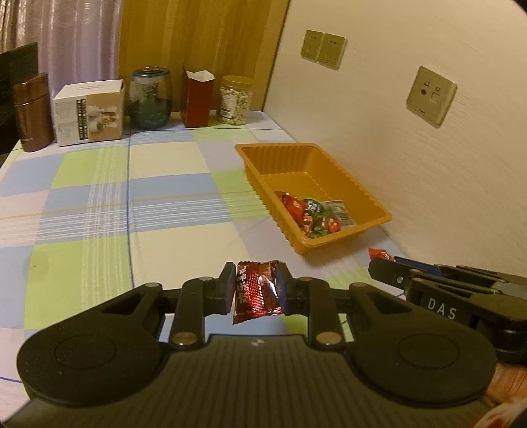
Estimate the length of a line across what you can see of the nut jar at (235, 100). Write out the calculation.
Actual size ≈ 8.7 cm
Endpoints: (220, 98), (250, 102)
Apparent size = √((250 - 220)² + (102 - 98)²) = 30 px
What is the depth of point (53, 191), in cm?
36.8
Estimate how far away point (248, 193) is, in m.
0.479
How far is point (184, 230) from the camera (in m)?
0.378
